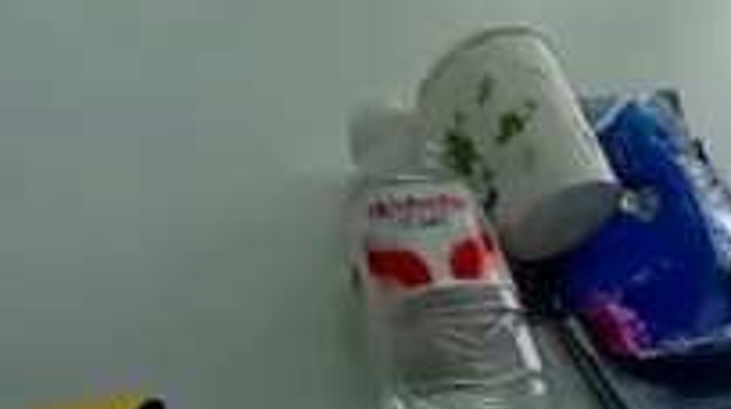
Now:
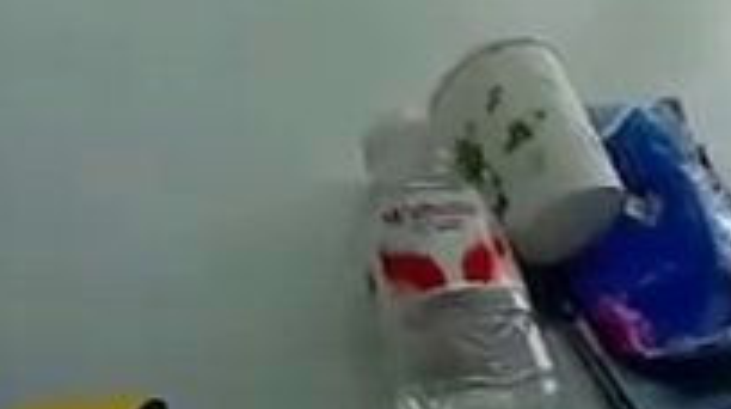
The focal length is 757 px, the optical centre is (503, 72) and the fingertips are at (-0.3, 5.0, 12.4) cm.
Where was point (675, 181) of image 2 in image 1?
[671, 175]
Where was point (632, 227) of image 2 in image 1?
[627, 223]
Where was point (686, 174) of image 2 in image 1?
[682, 168]
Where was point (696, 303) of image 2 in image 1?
[692, 301]
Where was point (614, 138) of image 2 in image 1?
[608, 131]
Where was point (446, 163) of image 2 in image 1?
[435, 155]
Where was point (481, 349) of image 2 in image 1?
[468, 350]
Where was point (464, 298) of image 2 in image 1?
[451, 296]
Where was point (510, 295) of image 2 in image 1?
[499, 293]
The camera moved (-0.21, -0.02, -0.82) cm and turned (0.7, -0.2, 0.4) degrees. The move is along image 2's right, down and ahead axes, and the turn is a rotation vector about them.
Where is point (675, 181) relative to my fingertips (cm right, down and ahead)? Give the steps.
Match in image 1: (671, 175)
Lens distortion: small
With the camera's turn undone = (671, 175) rotated by (-0.7, 0.2, -0.4) degrees = (675, 183)
Disparity in y = 183 − 181 = 2 px, too small to triangulate
Depth ≈ 35.2 cm
Right of the camera ≈ 8.2 cm
Down from the camera ≈ 5.2 cm
Offset = (right, down, depth) − fingertips = (8.2, 5.2, 35.2) − (-0.3, 5.0, 12.4) = (8.5, 0.2, 22.8) cm
If I closed now, would that point be between the fingertips? no
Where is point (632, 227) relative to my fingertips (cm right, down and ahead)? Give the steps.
Match in image 1: (627, 223)
Lens distortion: small
With the camera's turn undone = (627, 223) rotated by (-0.7, 0.2, -0.4) degrees = (631, 232)
Disparity in y = 232 − 227 = 5 px, too small to triangulate
Depth ≈ 34.4 cm
Right of the camera ≈ 6.0 cm
Down from the camera ≈ 7.2 cm
Offset = (right, down, depth) − fingertips = (6.0, 7.2, 34.4) − (-0.3, 5.0, 12.4) = (6.3, 2.2, 22.0) cm
If I closed now, would that point be between the fingertips? no
